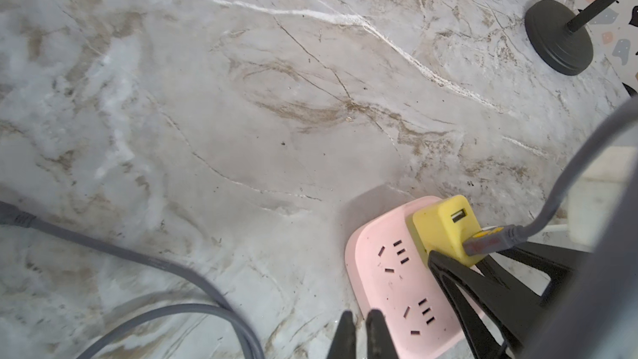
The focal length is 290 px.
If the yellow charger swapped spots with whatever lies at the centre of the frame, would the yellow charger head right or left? Left.
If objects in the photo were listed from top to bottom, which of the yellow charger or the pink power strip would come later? The pink power strip.
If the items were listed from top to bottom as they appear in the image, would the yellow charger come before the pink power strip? Yes.
